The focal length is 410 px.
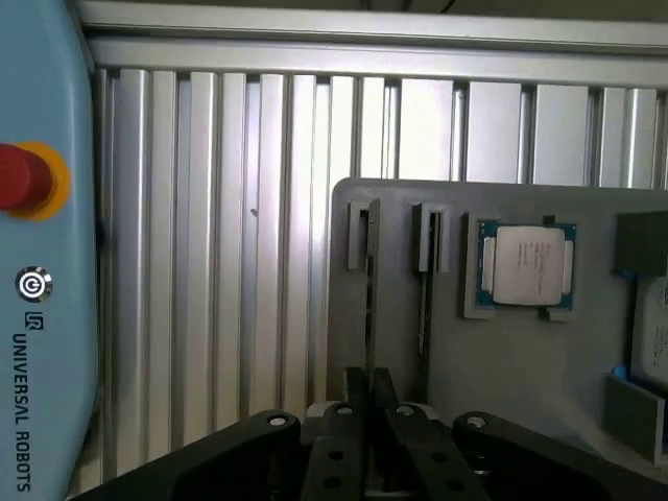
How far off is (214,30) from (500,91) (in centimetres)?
16.8

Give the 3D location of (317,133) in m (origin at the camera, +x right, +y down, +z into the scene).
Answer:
(-0.009, -0.071, 0.239)

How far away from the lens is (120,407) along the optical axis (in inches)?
9.41

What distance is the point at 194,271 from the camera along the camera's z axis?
0.781 ft

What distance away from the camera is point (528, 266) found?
217 mm

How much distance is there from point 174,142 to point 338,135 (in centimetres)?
9.5

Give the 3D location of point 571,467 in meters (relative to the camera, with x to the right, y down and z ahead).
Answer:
(0.047, 0.042, 0.081)

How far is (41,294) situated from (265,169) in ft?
0.425

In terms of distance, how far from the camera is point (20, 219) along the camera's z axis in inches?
7.62

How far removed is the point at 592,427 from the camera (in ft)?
0.770

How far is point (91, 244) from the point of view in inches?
7.96

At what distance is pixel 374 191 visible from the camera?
0.229 meters

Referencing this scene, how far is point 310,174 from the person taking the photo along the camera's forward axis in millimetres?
238

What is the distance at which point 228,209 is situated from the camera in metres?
0.238

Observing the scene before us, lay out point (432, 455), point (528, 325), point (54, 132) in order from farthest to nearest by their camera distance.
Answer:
1. point (528, 325)
2. point (54, 132)
3. point (432, 455)

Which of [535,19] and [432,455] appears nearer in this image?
[432,455]

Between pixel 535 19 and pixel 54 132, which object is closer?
pixel 54 132

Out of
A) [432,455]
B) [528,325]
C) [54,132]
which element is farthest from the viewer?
[528,325]

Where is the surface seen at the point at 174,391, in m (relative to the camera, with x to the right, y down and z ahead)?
(-0.093, 0.080, 0.240)

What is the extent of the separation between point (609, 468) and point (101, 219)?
253 mm

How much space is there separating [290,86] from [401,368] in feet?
0.571

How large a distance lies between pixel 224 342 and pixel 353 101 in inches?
6.25

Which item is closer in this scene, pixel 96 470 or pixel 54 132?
pixel 54 132
